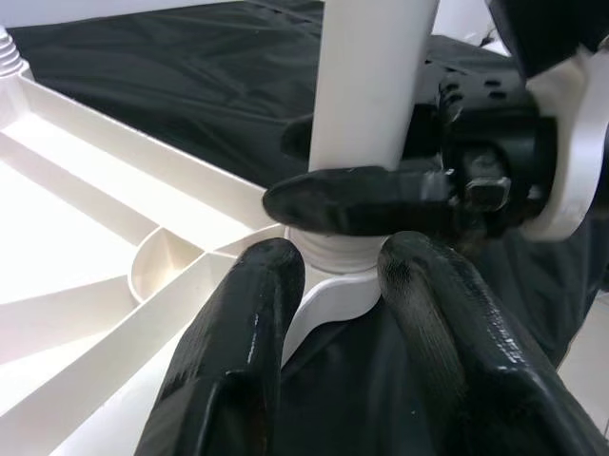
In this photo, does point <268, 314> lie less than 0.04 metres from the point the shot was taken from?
No.

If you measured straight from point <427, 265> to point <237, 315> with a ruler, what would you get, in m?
0.037

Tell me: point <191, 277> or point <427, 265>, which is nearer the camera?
point <427, 265>

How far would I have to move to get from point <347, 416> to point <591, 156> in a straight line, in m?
0.131

